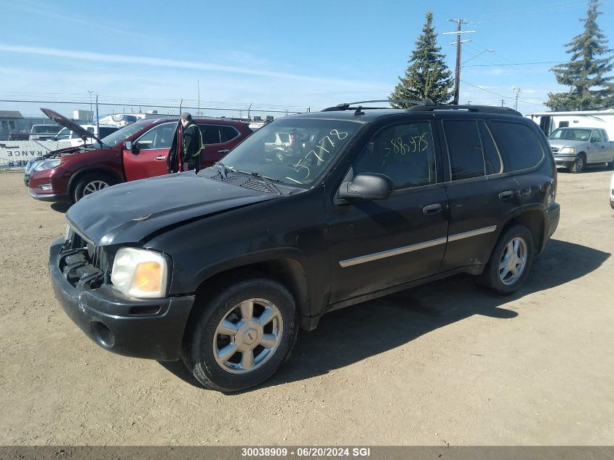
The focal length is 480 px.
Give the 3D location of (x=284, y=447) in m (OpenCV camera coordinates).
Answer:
(-0.12, 1.20, 2.64)

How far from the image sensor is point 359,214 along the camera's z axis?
3473 millimetres

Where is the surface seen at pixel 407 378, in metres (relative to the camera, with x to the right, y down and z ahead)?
(0.70, 1.05, 3.35)

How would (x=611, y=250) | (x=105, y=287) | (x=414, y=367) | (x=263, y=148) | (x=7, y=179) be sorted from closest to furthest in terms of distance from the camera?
(x=105, y=287), (x=414, y=367), (x=263, y=148), (x=611, y=250), (x=7, y=179)

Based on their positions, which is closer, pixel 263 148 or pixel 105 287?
pixel 105 287

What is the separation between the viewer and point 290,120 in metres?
4.35

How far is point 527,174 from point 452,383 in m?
2.58

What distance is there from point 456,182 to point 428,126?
0.54 metres

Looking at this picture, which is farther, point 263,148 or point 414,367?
point 263,148

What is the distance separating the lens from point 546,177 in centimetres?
506

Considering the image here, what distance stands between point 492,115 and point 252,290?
317 centimetres

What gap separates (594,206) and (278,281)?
9.96 meters

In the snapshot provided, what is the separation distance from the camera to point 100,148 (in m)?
8.86

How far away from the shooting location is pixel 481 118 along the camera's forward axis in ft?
15.1

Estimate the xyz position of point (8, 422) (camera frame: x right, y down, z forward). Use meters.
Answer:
(-1.73, 1.12, 2.76)

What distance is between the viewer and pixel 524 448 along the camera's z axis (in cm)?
268

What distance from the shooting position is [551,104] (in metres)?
50.1

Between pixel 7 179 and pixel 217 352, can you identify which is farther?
pixel 7 179

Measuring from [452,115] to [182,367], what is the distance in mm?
3127

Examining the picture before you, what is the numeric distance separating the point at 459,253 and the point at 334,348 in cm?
147

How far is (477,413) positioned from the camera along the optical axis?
9.75 feet

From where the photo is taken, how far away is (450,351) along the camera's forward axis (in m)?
3.76

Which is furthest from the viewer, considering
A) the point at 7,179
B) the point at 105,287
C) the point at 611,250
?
the point at 7,179
